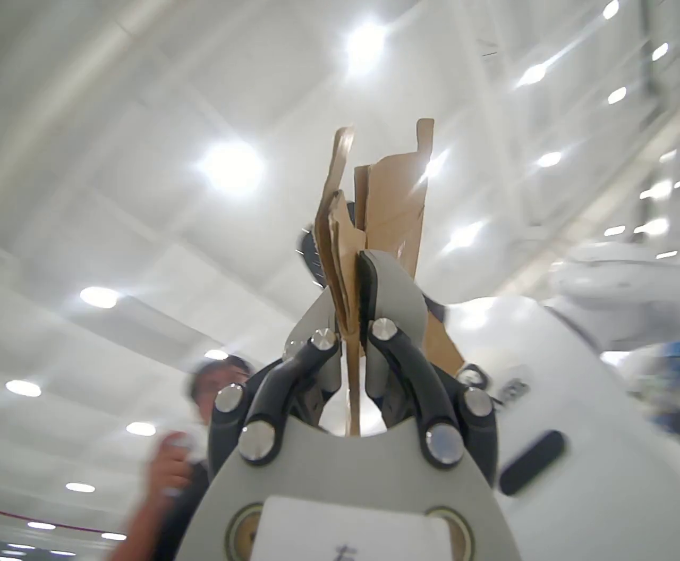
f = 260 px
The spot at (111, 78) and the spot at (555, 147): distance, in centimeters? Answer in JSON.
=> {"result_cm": 673.1}
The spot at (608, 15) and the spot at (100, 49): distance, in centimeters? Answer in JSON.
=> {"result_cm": 685.1}
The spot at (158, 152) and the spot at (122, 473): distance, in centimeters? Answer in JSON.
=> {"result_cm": 618.8}
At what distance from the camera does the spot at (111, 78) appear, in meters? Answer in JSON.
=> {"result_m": 2.609}
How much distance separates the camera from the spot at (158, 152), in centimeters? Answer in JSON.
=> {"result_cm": 313.8}
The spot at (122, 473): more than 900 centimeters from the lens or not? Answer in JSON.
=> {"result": false}
